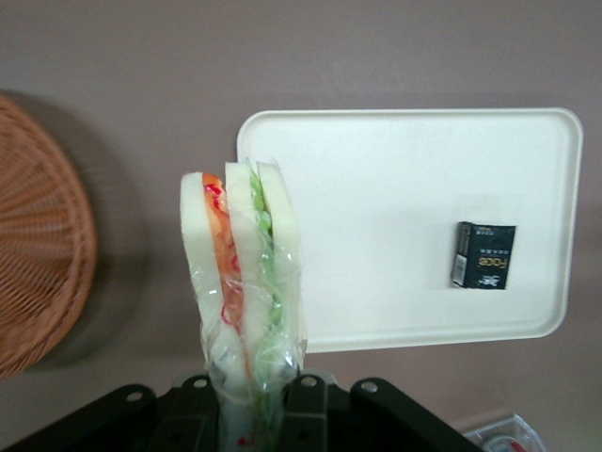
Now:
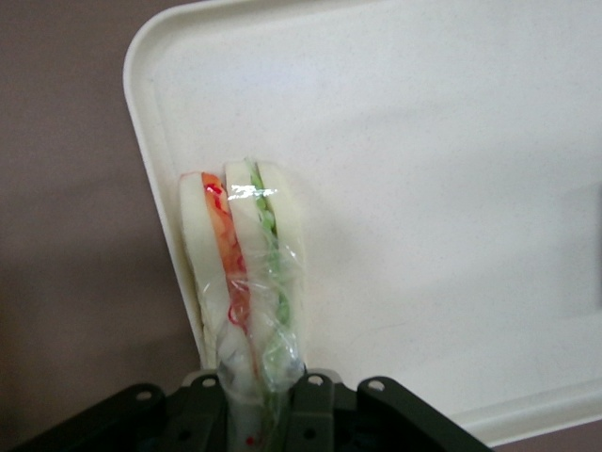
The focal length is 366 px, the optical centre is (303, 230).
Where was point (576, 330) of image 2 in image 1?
[433, 296]
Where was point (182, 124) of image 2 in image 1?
[257, 159]
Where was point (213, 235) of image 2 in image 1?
moved
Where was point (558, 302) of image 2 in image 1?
[425, 280]
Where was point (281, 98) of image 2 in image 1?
[305, 155]
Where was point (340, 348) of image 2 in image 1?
[312, 282]
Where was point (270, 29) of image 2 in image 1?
[306, 124]
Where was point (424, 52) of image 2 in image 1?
[375, 146]
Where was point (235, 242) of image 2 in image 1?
moved
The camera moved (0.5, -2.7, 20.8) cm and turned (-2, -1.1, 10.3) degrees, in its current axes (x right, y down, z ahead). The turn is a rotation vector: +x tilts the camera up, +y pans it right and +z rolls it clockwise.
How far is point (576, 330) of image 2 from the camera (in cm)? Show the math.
In image 1: (433, 296)
Lens distortion: small
Corrected for the turn = (433, 296) rotated by (2, 1.1, -10.3) degrees = (449, 258)
Parallax in x = 449 − 576 = -127 px
Pixels from centre = 449 − 303 = 146 px
Depth = (focal length × move right − pixels from centre × move ahead) / parallax = (366 × 0.5 − 146 × 20.8) / (-127) = (183 − 3036.8) / (-127) = -2853.8 / (-127) = 22.5 cm
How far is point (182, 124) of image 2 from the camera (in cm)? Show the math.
In image 1: (257, 159)
Lens distortion: small
Corrected for the turn = (257, 159) rotated by (2, 1.1, -10.3) degrees = (251, 155)
Parallax in x = 251 − 182 = 69 px
Pixels from centre = 251 − 303 = -52 px
Depth = (focal length × move right − pixels from centre × move ahead) / parallax = (366 × 0.5 − (-52) × 20.8) / 69 = (183 − (-1081.6)) / 69 = 1264.6 / 69 = 18.3 cm
